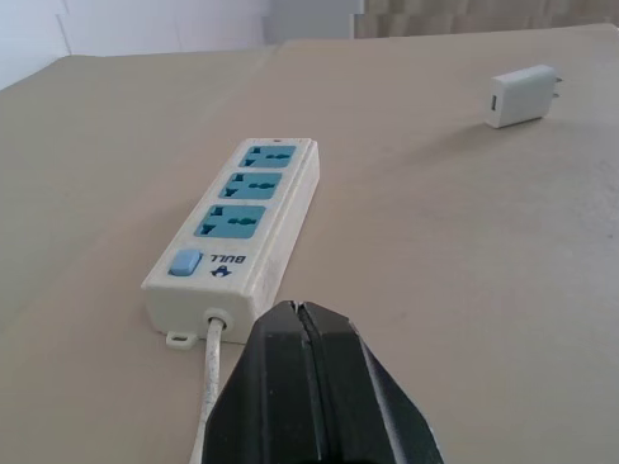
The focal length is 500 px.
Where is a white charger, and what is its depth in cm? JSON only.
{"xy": [521, 95], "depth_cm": 37.9}
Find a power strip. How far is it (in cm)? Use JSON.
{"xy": [220, 270], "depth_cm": 23.2}
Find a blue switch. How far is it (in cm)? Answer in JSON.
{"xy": [187, 260], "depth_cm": 23.6}
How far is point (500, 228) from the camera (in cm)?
28.7
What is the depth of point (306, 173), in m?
0.312
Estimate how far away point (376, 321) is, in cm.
24.3
